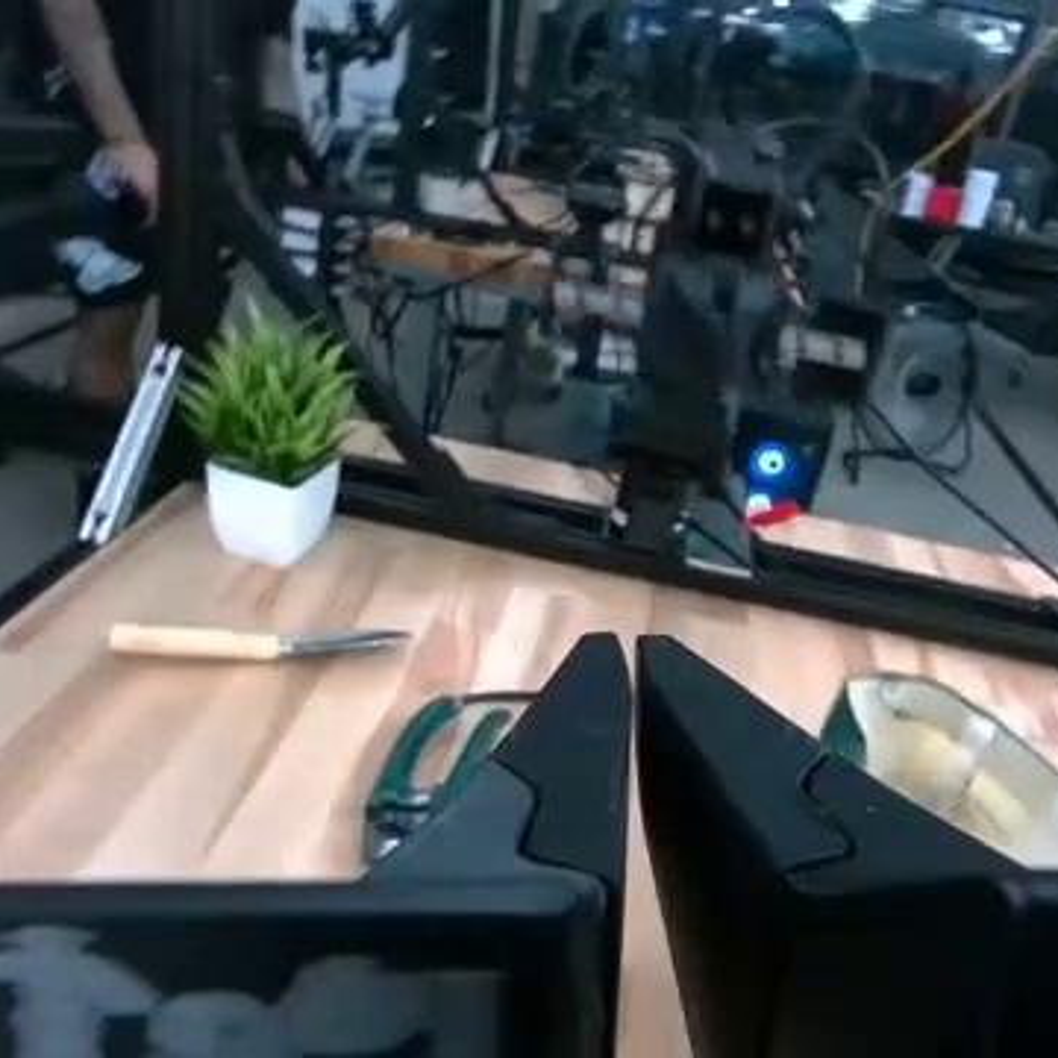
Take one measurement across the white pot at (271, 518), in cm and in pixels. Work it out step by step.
Actual span ≈ 7.9 cm
Opposite edges: (210, 514), (330, 514)
Span in pixels = 330 - 210 = 120 px
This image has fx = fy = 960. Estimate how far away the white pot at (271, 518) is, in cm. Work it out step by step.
Distance = focal length · actual span / span in pixels = 960 · 7.9 / 120 = 63.2 cm
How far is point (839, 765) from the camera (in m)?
0.074
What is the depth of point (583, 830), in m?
0.064
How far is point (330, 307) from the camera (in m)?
0.657
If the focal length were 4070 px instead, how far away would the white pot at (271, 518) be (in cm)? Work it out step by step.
Distance = focal length · actual span / span in pixels = 4070 · 7.9 / 120 = 267.9 cm
